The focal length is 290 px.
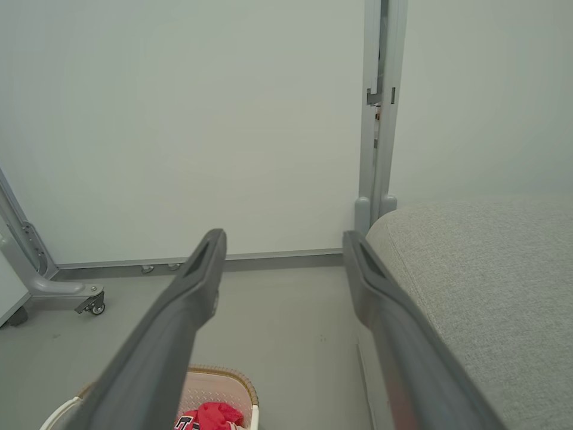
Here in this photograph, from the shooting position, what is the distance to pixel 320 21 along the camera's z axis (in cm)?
58.7

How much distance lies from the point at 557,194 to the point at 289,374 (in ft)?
1.868

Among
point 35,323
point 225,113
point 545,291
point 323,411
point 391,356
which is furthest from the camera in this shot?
point 35,323

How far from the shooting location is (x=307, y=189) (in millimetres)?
758

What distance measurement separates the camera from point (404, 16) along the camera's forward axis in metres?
0.583

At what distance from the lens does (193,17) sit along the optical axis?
1.893 feet

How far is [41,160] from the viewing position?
2.336 feet

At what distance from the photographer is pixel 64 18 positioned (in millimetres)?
569

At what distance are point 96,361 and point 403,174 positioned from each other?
860mm

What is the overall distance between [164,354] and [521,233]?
44.2 cm

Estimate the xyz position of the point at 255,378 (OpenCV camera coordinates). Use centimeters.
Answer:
(-6.3, 33.7, 59.5)

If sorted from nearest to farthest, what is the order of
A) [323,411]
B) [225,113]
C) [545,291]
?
[545,291] < [323,411] < [225,113]

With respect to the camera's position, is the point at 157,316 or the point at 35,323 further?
the point at 35,323

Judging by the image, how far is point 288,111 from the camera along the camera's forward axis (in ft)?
2.190

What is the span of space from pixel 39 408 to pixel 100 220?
0.454m

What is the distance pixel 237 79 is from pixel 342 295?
0.586 m

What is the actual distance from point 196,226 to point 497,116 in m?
0.786

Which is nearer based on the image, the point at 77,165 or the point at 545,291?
the point at 545,291

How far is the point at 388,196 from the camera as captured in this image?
0.760 metres

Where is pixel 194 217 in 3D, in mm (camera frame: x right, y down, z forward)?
(-252, 9, 794)

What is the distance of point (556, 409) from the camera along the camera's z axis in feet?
0.671

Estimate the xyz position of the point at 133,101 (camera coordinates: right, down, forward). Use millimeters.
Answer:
(-352, -260, 651)
